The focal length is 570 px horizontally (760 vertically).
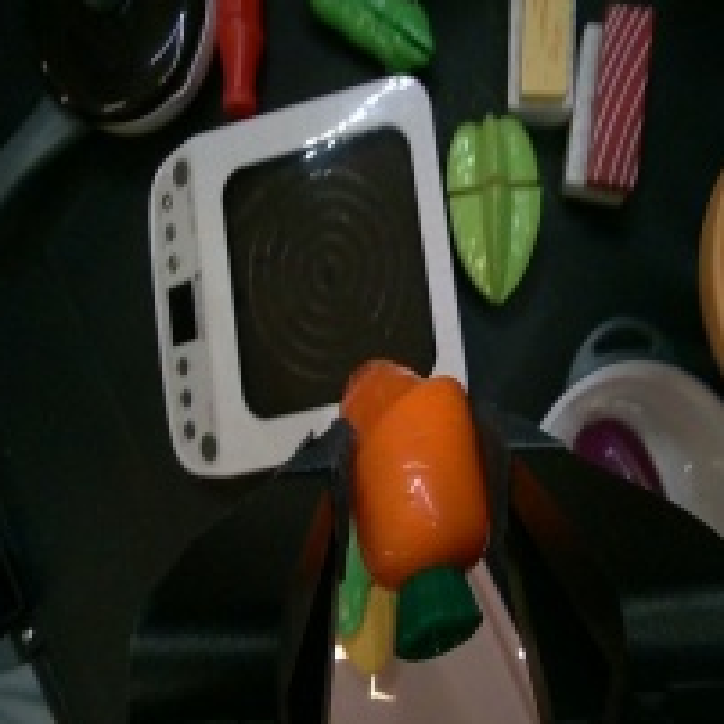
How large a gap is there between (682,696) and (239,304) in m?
0.305

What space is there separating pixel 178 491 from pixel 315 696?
10.65 inches

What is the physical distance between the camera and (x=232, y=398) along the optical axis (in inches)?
13.19

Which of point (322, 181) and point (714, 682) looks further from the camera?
point (322, 181)

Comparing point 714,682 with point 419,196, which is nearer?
point 714,682

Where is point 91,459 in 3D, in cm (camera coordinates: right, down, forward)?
(-17.2, 4.7, 36.6)

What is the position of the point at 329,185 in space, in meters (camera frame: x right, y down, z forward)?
(-0.019, -0.080, 0.343)

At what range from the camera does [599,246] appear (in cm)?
32.5

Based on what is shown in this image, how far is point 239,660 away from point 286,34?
352 millimetres

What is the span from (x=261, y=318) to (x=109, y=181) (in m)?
0.132

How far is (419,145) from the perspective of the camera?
0.332 metres

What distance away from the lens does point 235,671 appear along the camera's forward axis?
7.1 centimetres

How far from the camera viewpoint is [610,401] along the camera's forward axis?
29.5 centimetres

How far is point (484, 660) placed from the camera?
316mm

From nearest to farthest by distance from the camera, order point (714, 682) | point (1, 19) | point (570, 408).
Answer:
point (714, 682)
point (570, 408)
point (1, 19)

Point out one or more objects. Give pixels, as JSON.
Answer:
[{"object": "orange carrot", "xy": [405, 462]}]

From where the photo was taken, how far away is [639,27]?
1.006ft

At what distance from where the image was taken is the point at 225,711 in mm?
71
